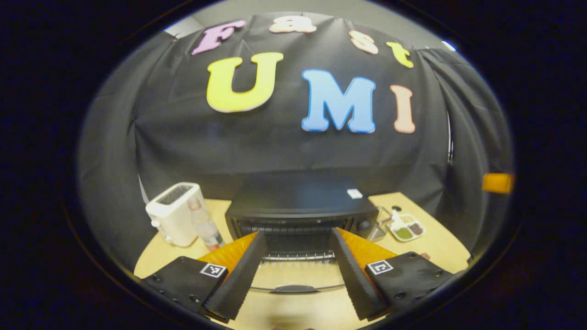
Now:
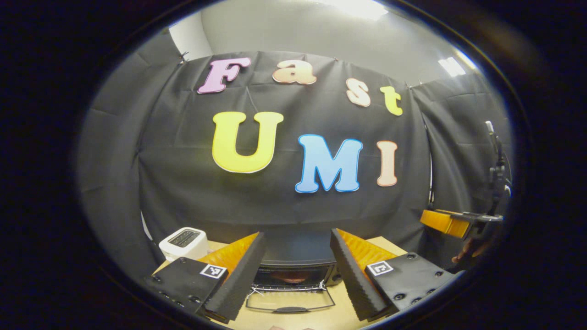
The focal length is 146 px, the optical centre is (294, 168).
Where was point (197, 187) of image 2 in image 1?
[193, 138]
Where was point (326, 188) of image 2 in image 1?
[338, 126]
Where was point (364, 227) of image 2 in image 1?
[382, 179]
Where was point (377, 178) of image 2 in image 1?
[394, 122]
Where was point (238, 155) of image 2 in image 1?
[234, 93]
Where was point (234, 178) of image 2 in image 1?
[231, 122]
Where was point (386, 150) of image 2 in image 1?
[401, 95]
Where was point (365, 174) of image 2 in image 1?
[381, 115]
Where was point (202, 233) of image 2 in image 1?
[196, 186]
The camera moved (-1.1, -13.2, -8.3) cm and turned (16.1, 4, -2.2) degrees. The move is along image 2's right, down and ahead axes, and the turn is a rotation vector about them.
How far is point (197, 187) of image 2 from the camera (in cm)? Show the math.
In image 1: (193, 138)
Lens distortion: too large to triangulate
Depth ≈ 61.9 cm
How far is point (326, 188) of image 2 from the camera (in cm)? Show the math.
In image 1: (338, 126)
Lens distortion: too large to triangulate
Depth ≈ 71.5 cm
